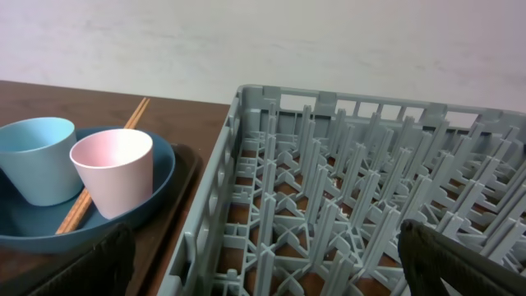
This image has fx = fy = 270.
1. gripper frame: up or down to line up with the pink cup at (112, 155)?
down
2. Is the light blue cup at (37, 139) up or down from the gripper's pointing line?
down
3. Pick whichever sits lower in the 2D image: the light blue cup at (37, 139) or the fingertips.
the fingertips
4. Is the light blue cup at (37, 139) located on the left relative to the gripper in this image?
yes
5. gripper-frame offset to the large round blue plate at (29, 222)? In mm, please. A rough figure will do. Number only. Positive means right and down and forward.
(-251, 122, 153)
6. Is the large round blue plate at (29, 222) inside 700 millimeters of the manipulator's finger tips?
yes
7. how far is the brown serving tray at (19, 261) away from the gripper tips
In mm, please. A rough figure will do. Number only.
287
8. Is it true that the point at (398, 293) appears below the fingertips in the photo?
yes
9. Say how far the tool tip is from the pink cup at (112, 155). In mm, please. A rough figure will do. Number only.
270
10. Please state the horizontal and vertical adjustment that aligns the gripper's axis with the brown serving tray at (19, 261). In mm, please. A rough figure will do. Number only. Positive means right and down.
(-230, 133)
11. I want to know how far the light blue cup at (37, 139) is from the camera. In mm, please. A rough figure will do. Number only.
303
